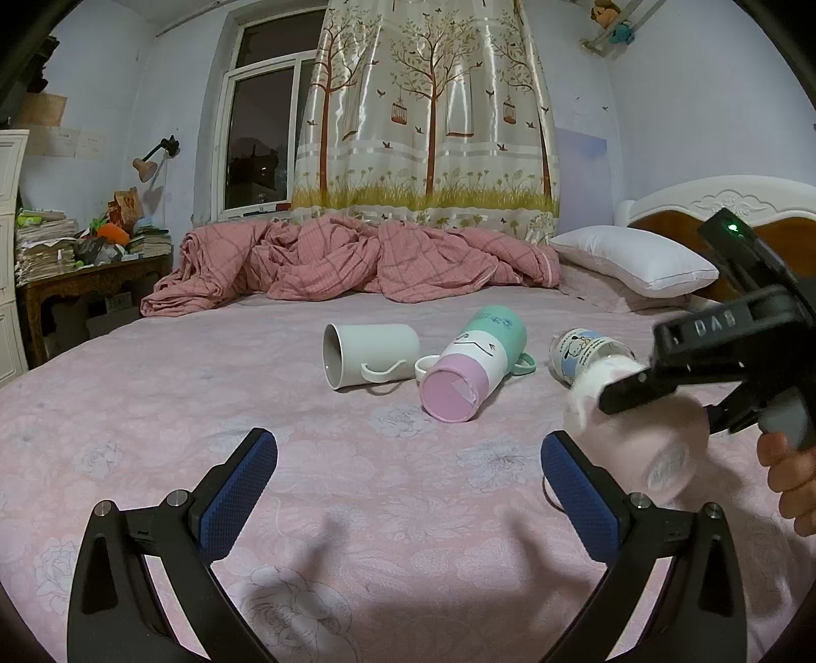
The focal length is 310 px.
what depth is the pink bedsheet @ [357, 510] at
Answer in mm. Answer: Approximately 187 millimeters
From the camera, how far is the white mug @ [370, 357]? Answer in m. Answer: Approximately 0.367 meters
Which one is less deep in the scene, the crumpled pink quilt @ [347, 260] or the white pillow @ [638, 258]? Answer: The white pillow
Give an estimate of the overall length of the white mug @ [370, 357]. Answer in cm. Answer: Approximately 12.9 centimeters
